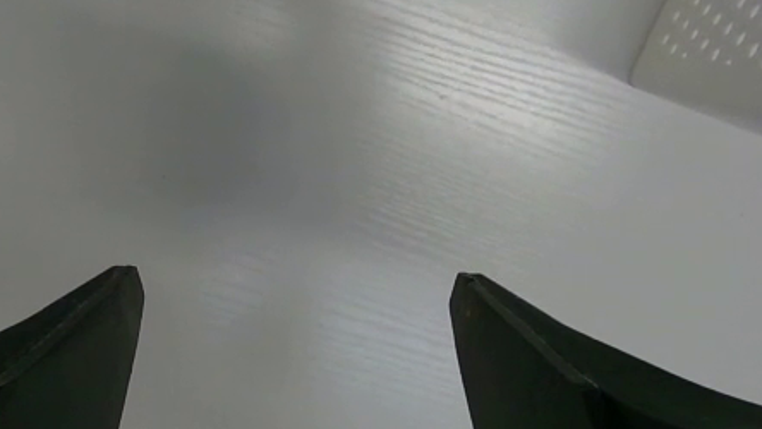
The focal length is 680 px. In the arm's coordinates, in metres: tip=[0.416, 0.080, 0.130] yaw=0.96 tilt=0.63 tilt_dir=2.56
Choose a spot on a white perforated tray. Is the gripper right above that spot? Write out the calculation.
White perforated tray: at (745, 31)
Where the gripper would land: (301, 166)
Error right in the picture ≈ 0.142 m
Error up in the picture ≈ 0.054 m
Picture right, in the arm's axes = (cos(yaw), sin(yaw)) = (cos(0.96), sin(0.96)) = (0.574, 0.819)
Picture up, in the arm's axes = (-sin(yaw), cos(yaw)) = (-0.819, 0.574)
Move = error right × picture right + error up × picture up = 0.142 × (0.574, 0.819) + 0.054 × (-0.819, 0.574) = (0.037, 0.147) m
New position = tip + move = (0.416, 0.080) + (0.037, 0.147) = (0.453, 0.227) m
Distance to move = √(0.037² + 0.147²) = 0.152 m
Lined up (within 0.02 m)? 0.152 ≥ 0.02, so no
